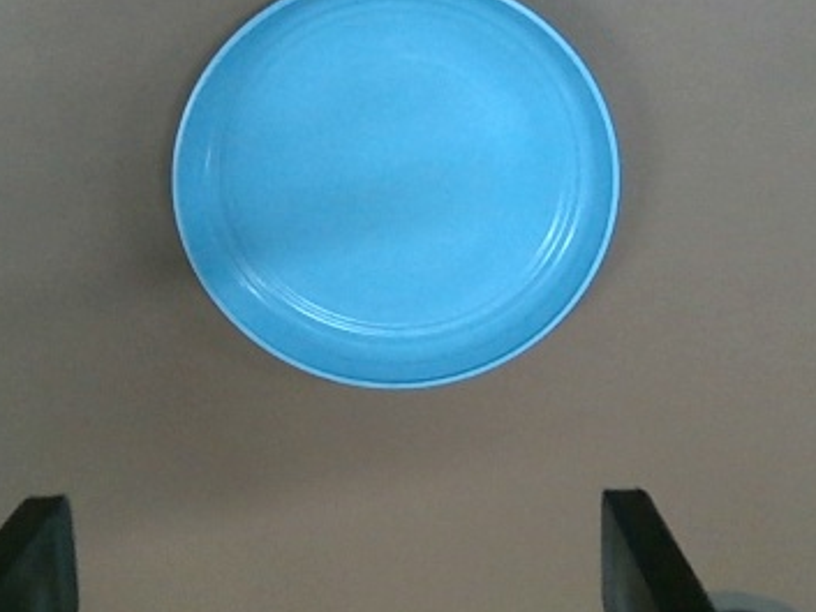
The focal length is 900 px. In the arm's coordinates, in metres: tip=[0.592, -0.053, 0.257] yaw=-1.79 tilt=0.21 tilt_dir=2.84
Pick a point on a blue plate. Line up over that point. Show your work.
Blue plate: pixel (398, 169)
Where the gripper would land: (379, 128)
Error right in the image ≈ 0.008 m
Error up in the image ≈ -0.020 m
Image right, in the arm's axes = (cos(yaw), sin(yaw)) = (cos(-1.79), sin(-1.79)) = (-0.217, -0.976)
Image up, in the arm's axes = (-sin(yaw), cos(yaw)) = (0.976, -0.217)
Move = error right · image right + error up · image up = 0.008 · (-0.217, -0.976) + (-0.020) · (0.976, -0.217) = (-0.021, -0.003) m
Goal = tip + move = (0.592, -0.053) + (-0.021, -0.003) = (0.571, -0.056) m
Length of the move = √((-0.021)² + (-0.003)²) = 0.021 m
Lined up before moving (within 0.02 m)? 0.021 ≥ 0.02, so no
